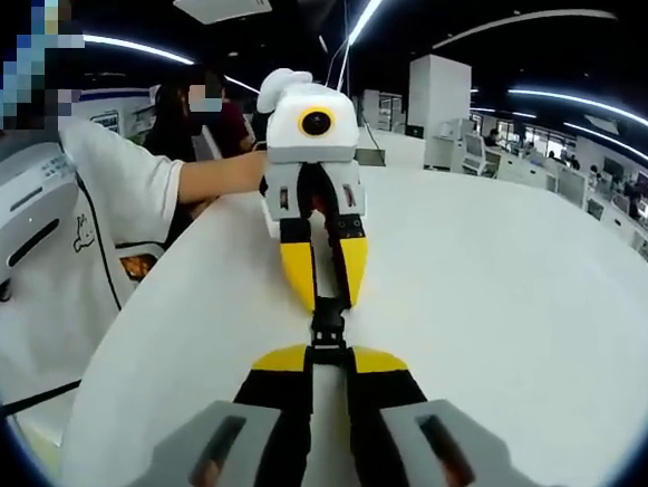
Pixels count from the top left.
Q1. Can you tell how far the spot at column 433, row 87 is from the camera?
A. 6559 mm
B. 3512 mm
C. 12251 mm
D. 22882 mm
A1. B. 3512 mm

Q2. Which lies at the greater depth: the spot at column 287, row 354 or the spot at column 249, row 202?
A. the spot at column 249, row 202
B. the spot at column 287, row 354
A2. A. the spot at column 249, row 202

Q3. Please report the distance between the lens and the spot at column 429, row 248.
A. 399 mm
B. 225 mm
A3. B. 225 mm

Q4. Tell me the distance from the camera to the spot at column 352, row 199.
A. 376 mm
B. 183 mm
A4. B. 183 mm

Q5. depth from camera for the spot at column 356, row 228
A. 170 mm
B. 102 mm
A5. A. 170 mm

